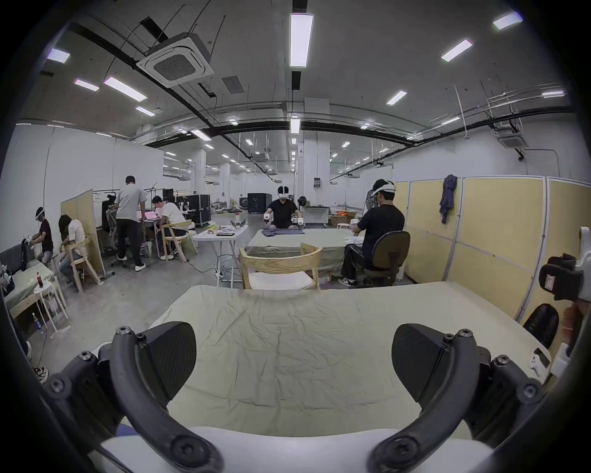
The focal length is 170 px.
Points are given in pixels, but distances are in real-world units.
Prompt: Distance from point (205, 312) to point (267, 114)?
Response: Straight line: 6.85 m.

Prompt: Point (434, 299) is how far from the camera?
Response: That's 0.83 m.

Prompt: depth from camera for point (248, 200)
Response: It's about 8.21 m away.

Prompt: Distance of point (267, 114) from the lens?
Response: The camera is 5.45 m from point (267, 114).

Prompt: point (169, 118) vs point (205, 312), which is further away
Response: Point (169, 118) is the farther one.

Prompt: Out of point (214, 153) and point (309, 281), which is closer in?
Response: point (309, 281)

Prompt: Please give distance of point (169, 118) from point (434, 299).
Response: My estimate is 9.87 m.

